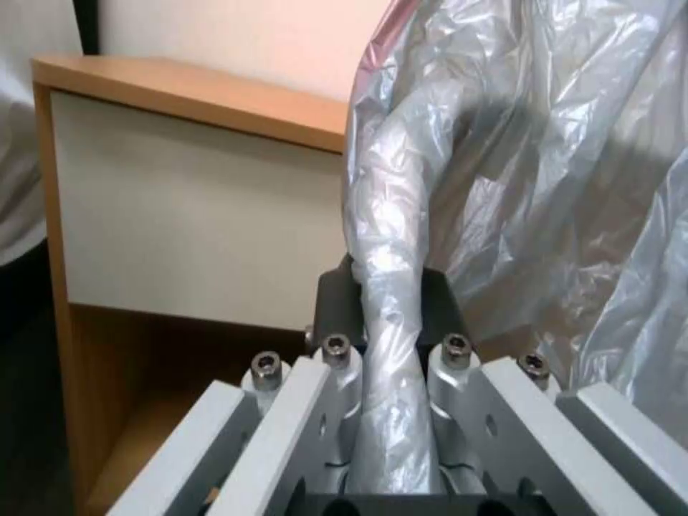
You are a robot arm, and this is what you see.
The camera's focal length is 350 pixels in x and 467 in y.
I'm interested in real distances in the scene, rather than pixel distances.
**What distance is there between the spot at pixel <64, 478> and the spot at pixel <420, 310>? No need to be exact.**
about 598 millimeters

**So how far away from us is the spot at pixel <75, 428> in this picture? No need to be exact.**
about 369 millimeters

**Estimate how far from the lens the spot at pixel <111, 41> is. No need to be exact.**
about 528 millimeters

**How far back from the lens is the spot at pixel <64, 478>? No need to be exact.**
about 481 millimeters

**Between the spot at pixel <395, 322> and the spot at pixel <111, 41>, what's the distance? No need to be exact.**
about 623 millimeters

